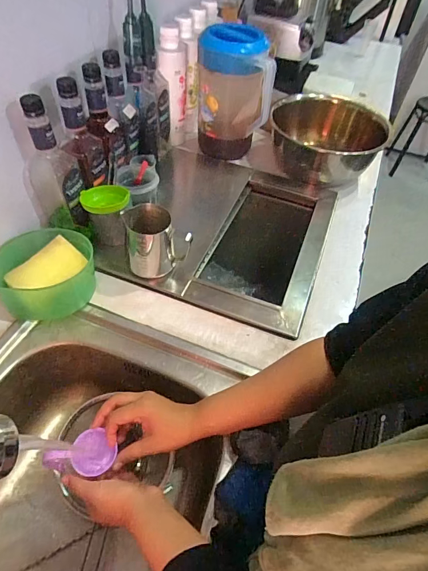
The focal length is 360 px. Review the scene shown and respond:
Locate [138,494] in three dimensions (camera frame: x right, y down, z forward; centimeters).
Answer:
(-9.2, 25.2, 44.0)

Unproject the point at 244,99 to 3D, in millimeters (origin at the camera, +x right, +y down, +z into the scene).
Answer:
(68, -412, 808)

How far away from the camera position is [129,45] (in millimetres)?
684

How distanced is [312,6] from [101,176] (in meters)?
1.060

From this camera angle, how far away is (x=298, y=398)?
1.510ft

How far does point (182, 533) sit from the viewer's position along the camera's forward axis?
0.411m

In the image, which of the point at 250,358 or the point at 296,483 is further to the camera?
the point at 250,358

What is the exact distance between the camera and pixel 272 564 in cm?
29.7

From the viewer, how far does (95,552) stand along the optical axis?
542 millimetres

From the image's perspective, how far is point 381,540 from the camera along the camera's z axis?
0.220 m

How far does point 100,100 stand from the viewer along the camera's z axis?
649mm

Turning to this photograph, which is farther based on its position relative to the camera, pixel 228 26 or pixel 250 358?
pixel 228 26

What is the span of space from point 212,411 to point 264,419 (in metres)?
0.069

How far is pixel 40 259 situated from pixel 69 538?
43.5cm

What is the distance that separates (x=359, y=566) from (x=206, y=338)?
398 mm

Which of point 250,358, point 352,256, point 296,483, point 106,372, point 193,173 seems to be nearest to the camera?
point 296,483

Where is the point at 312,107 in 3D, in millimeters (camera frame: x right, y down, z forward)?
(256, -464, 948)

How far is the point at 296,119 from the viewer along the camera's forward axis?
0.931 metres

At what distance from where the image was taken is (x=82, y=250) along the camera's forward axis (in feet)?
2.062

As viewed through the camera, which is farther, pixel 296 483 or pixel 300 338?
pixel 300 338

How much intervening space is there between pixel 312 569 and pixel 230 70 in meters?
0.818

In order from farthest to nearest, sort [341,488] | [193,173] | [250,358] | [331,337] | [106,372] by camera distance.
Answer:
1. [193,173]
2. [106,372]
3. [250,358]
4. [331,337]
5. [341,488]

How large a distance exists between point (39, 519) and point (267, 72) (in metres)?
0.906
